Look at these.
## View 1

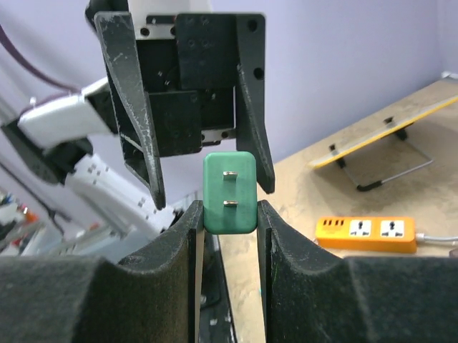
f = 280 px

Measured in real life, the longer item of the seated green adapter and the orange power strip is the orange power strip.
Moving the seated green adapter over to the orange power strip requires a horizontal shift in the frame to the right.
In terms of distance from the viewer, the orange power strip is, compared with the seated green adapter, farther.
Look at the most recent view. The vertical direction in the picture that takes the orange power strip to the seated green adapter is up.
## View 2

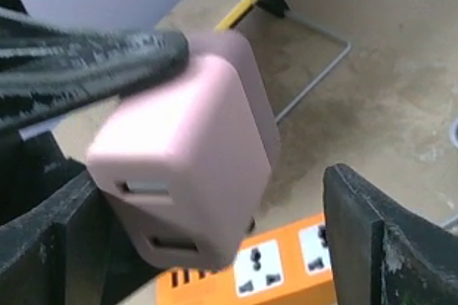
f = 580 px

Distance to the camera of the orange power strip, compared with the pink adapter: farther.
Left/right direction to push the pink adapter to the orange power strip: right.
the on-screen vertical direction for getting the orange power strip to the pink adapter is up
